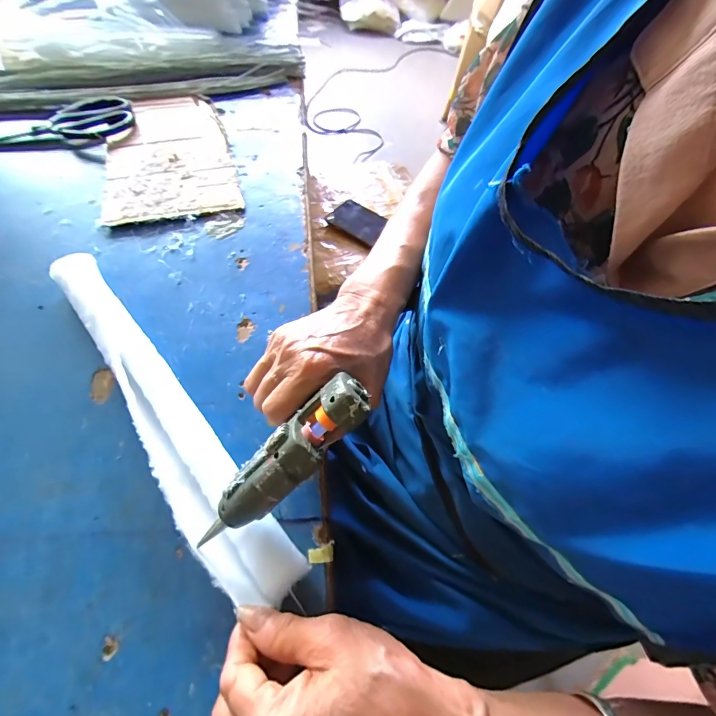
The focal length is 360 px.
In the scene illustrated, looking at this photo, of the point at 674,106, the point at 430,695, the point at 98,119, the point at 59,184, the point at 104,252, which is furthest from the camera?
the point at 98,119

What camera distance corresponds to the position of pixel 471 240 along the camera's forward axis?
169mm

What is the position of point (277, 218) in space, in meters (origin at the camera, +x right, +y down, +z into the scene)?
(-0.091, -0.158, 0.415)

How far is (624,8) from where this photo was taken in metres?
0.150

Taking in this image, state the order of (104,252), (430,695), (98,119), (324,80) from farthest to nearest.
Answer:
(324,80), (98,119), (104,252), (430,695)

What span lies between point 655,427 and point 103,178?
55.6 centimetres

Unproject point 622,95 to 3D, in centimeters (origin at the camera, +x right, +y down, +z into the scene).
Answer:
(10.4, -10.3, 14.3)

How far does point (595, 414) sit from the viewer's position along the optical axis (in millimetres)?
145

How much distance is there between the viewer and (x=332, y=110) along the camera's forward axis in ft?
5.681

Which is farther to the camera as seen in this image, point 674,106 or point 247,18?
point 247,18

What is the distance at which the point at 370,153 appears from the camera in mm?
1599

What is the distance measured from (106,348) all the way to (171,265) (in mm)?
117

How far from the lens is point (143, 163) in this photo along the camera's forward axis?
0.440m

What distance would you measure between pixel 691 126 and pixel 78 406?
1.282 ft

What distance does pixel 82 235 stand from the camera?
0.387 metres

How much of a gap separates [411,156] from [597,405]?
1.813 metres

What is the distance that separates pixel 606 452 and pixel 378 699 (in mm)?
143

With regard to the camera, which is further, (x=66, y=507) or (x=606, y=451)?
(x=66, y=507)

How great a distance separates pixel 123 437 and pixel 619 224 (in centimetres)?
33.0

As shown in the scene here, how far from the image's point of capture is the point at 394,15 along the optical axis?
198.7 cm

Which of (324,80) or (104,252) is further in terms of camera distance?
(324,80)

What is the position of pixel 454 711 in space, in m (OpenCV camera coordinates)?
(0.042, 0.155, 0.160)

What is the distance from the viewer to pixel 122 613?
0.225 m
